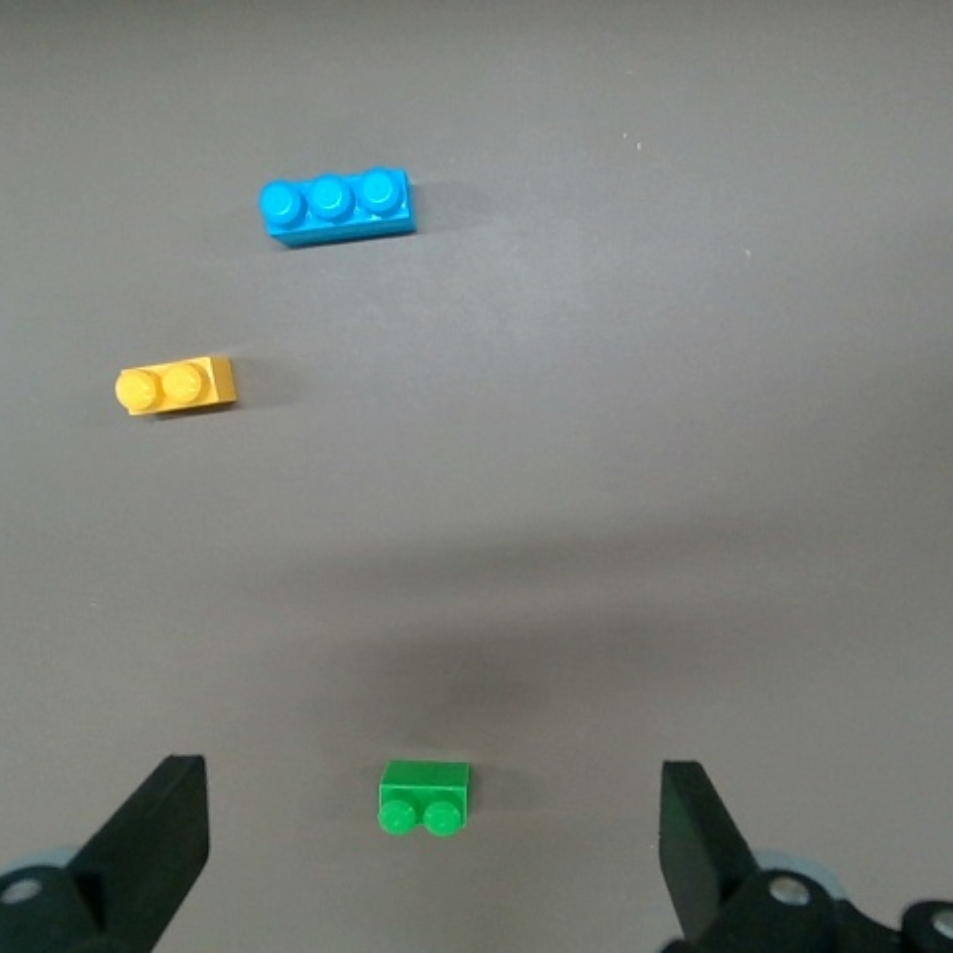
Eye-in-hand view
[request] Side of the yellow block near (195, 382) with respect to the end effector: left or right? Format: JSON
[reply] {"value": "left"}
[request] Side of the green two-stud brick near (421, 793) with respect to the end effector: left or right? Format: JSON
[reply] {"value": "left"}
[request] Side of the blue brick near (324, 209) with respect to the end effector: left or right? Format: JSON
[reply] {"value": "left"}
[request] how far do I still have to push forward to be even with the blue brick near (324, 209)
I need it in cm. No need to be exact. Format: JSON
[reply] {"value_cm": 34}
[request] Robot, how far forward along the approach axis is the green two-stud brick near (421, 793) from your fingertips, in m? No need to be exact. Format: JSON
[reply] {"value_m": 0.36}
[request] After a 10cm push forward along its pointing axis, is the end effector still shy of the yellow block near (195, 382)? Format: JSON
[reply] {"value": true}
